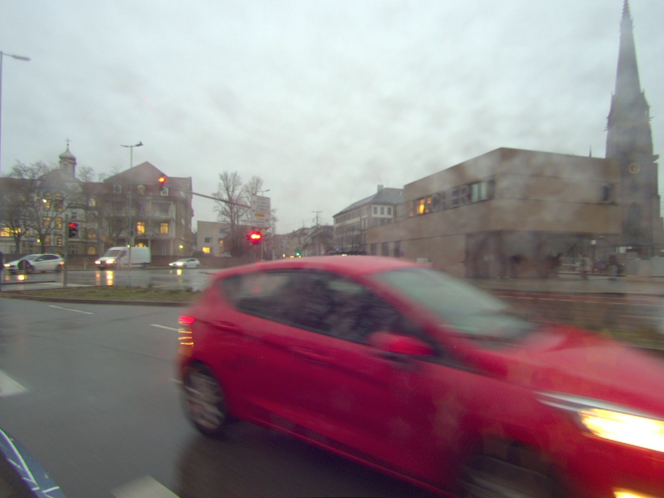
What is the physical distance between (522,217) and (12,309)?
23479 mm

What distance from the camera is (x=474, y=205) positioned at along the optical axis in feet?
84.4

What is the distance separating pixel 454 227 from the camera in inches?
1105

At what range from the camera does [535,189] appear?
24.0 meters

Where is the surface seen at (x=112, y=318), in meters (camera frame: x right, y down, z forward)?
(-5.16, 1.59, 9.93)

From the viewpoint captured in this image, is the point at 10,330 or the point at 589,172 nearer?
the point at 10,330

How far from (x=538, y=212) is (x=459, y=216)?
198 inches

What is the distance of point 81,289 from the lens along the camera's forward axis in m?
18.1

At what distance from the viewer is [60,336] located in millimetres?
7629

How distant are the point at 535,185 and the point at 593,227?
4.95 metres

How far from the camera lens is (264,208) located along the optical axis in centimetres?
3252

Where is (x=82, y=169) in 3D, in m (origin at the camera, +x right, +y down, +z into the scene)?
(-47.53, -14.76, 80.75)

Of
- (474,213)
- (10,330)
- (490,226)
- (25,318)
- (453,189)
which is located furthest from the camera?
(453,189)

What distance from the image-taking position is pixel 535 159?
24.0m

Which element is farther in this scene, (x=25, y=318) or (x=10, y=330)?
(x=25, y=318)

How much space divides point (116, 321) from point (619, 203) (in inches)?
1124

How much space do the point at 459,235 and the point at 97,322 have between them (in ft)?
75.4

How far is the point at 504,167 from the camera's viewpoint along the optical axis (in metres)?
23.4

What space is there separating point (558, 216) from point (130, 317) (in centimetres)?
2354

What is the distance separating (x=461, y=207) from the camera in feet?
89.4

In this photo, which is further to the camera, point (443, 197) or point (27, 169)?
point (27, 169)

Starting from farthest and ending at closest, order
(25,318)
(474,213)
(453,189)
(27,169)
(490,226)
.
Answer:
(27,169) → (453,189) → (474,213) → (490,226) → (25,318)

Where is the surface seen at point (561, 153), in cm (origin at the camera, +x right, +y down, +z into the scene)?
(1393, -561, 2462)
